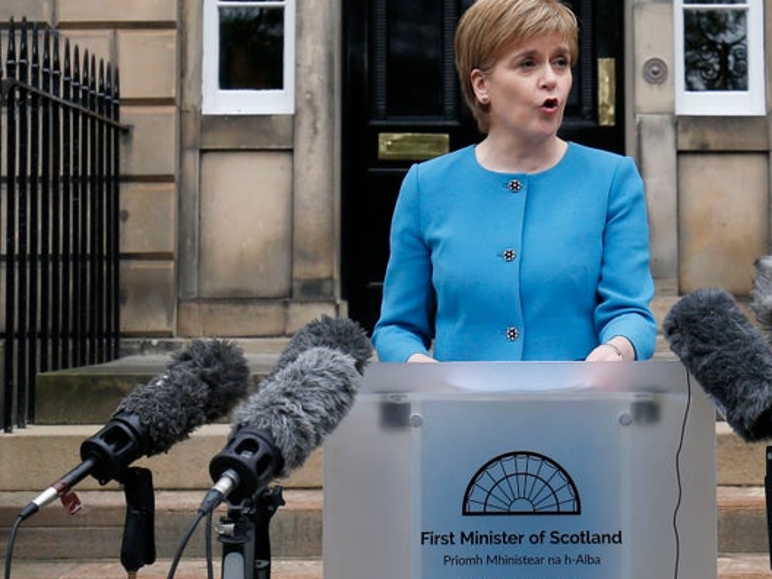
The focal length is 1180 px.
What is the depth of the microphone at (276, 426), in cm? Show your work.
Edge pixels: (353, 320), (203, 512)
Real size across the view ≈ 35.5 cm
Size in the image = √((353 - 203)² + (512 - 320)²) = 244 px
Distance = focal length · real size / size in the image = 1180 · 35.5 / 244 = 171.7 cm
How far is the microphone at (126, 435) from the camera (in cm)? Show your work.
Edge pixels: (21, 522), (233, 342)
Real size across the view ≈ 45.6 cm
Size in the image = √((233 - 21)² + (522 - 342)²) = 278 px
Distance = focal length · real size / size in the image = 1180 · 45.6 / 278 = 193.6 cm
